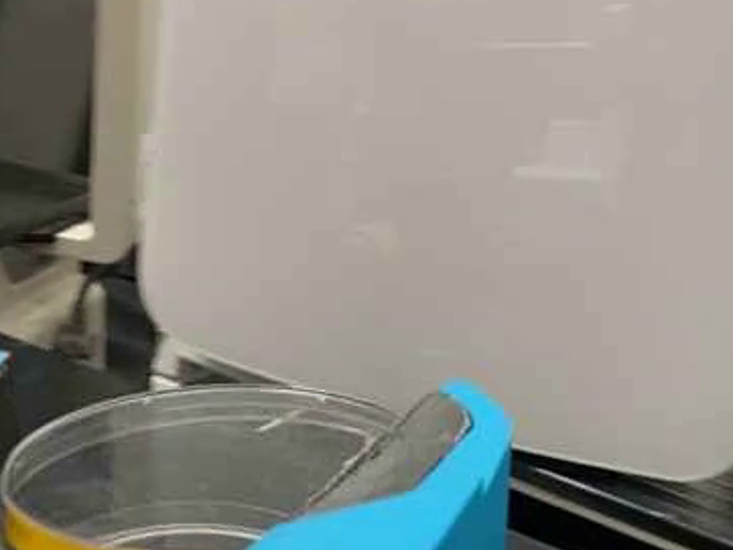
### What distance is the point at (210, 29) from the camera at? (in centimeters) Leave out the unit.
36.3

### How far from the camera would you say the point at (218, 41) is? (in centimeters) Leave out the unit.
36.3

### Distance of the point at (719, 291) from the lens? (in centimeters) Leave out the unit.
31.9

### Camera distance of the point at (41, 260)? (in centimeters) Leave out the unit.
53.9

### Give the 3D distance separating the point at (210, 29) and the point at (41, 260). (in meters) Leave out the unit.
0.231

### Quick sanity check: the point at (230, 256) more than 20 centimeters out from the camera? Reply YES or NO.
YES.

